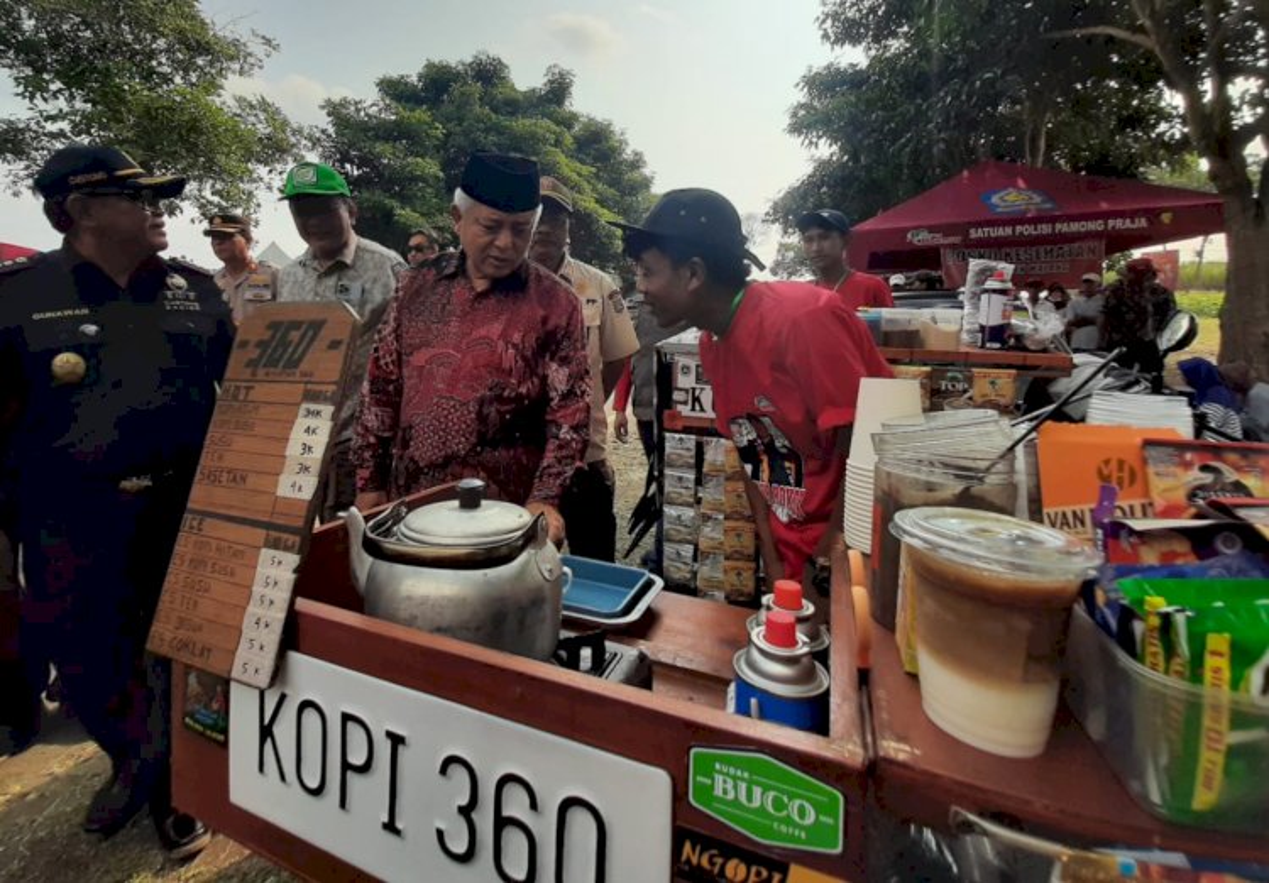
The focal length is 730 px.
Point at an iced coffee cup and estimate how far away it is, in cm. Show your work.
Location: (990, 621)
Edges: (977, 511), (1007, 756)
Span in pixels = √((1007 − 977)² + (756 − 511)²) = 247 px
Real span ≈ 12.1 cm
Distance = focal length × real span ÷ span in pixels = 730 × 12.1 ÷ 247 = 35.8 cm
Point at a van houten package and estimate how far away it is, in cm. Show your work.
Location: (1092, 471)
Edges: (1041, 496), (1178, 435)
Span in pixels = √((1178 − 1041)² + (496 − 435)²) = 150 px
Real span ≈ 10.0 cm
Distance = focal length × real span ÷ span in pixels = 730 × 10.0 ÷ 150 = 48.7 cm
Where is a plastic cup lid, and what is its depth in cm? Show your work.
Location: (995, 543)
Edges: (892, 521), (1097, 564)
Span in pixels = √((1097 − 892)² + (564 − 521)²) = 209 px
Real span ≈ 10.5 cm
Distance = focal length × real span ÷ span in pixels = 730 × 10.5 ÷ 209 = 36.7 cm
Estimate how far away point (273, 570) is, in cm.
52.0
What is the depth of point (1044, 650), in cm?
35.1
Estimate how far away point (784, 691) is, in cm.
43.5
